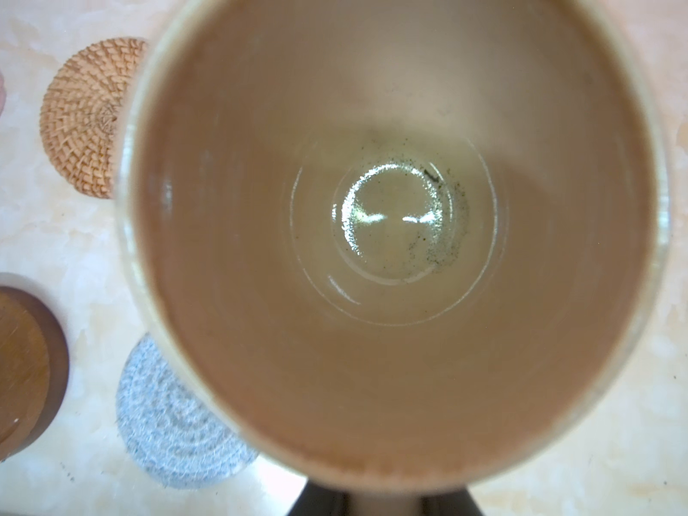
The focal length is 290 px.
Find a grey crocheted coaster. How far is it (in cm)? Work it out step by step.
Position in the image: (181, 445)
Edge pixels: (121, 375), (219, 481)
Size in pixels = √((219 - 121)² + (481 - 375)²) = 144 px
Physical size ≈ 9.1 cm
Depth = focal length × physical size / size in pixels = 290 × 9.1 / 144 = 18.3 cm
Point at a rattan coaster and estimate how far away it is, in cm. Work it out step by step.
Position in the image: (87, 90)
Edge pixels: (69, 181), (102, 41)
Size in pixels = √((102 - 69)² + (181 - 41)²) = 144 px
Physical size ≈ 9.7 cm
Depth = focal length × physical size / size in pixels = 290 × 9.7 / 144 = 19.5 cm
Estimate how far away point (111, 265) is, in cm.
20.1
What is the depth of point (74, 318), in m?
0.199
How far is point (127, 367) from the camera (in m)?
0.191
